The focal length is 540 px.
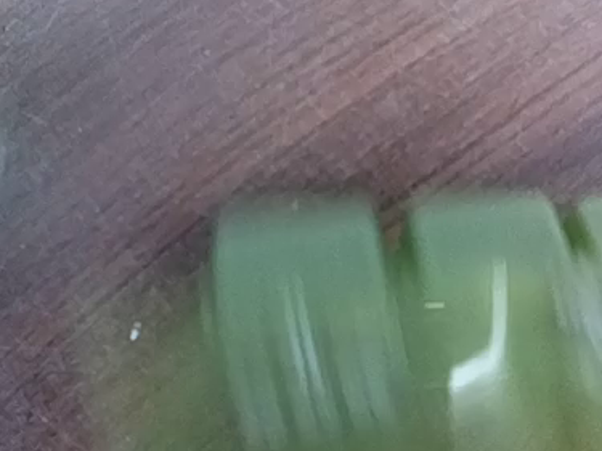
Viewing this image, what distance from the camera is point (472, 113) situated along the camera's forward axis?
0.390 ft

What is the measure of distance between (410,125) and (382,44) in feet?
0.073

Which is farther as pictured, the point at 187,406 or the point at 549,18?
the point at 549,18

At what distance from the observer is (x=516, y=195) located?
0.374 ft

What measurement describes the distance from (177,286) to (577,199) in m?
0.091

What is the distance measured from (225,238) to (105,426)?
0.154 feet

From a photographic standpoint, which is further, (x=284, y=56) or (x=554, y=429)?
(x=284, y=56)

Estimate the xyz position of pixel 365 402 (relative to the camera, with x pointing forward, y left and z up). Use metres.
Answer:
(0.100, -0.012, -0.034)

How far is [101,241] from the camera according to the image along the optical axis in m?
0.112

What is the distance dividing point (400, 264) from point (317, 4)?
0.067 metres

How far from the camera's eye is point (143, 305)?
4.29 inches

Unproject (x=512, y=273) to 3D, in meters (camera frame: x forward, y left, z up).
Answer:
(0.105, -0.044, -0.010)

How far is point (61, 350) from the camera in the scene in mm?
107

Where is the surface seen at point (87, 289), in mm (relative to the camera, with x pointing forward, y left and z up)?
(110, 46, -13)

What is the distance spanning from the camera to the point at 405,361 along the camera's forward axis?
0.335 ft

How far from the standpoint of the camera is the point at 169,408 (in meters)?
0.104

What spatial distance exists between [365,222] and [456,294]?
24 millimetres

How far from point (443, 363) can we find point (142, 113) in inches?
3.38

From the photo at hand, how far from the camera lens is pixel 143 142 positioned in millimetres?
118

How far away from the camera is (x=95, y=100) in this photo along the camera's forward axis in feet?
0.396
